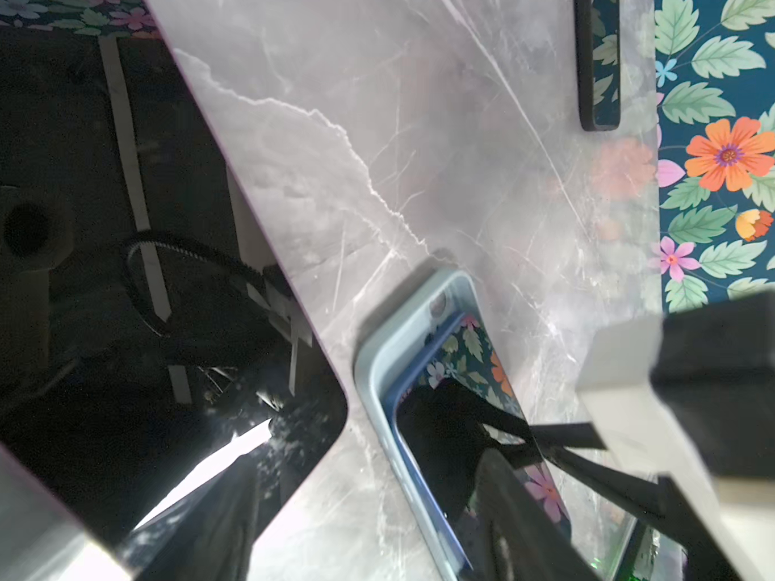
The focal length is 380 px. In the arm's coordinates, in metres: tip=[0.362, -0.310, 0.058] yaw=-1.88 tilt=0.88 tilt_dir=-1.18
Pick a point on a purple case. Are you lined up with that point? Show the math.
Purple case: at (54, 266)
Spot straight below the gripper: (289, 431)
Error right in the picture ~ -0.059 m
Error up in the picture ~ 0.048 m
Picture right, in the arm's axes = (cos(yaw), sin(yaw)) = (cos(-1.88), sin(-1.88)) = (-0.304, -0.953)
Picture up, in the arm's axes = (-sin(yaw), cos(yaw)) = (0.953, -0.304)
Move = error right * picture right + error up * picture up = -0.059 * (-0.304, -0.953) + 0.048 * (0.953, -0.304) = (0.064, 0.042) m
Goal = tip + move = (0.362, -0.310) + (0.064, 0.042) = (0.426, -0.268) m
Length of the move = sqrt(0.064**2 + 0.042**2) = 0.077 m
Lined up (within 0.02 m)? 0.077 >= 0.02, so no
